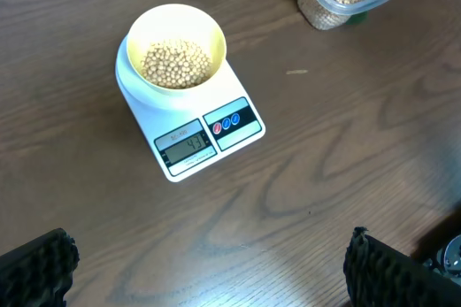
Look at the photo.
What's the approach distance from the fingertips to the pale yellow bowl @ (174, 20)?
0.333 m
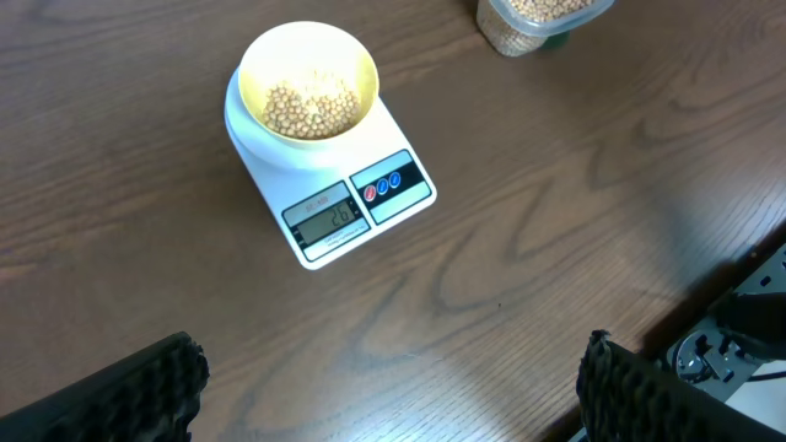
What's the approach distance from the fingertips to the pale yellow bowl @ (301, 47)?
0.331 m
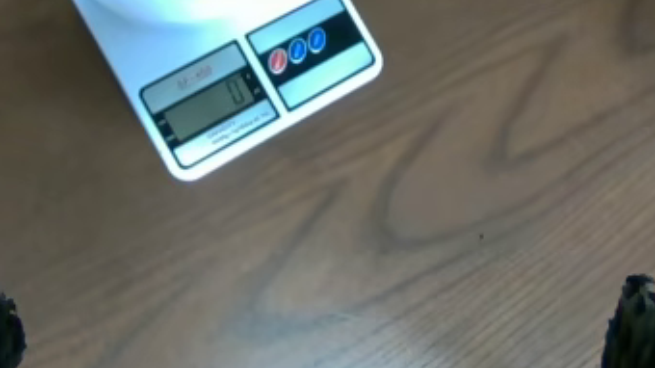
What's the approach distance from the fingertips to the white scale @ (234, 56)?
0.286 m
